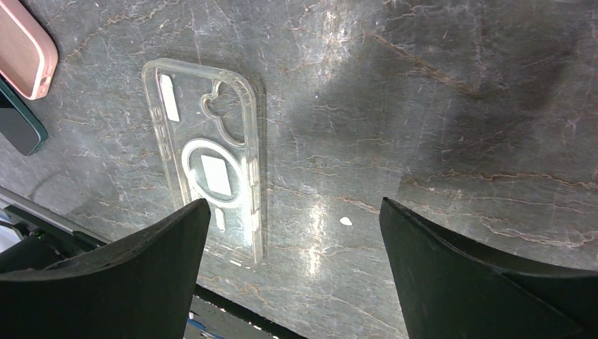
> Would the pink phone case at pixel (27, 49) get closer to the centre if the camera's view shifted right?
No.
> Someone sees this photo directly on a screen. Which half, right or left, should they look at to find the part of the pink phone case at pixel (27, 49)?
Left.
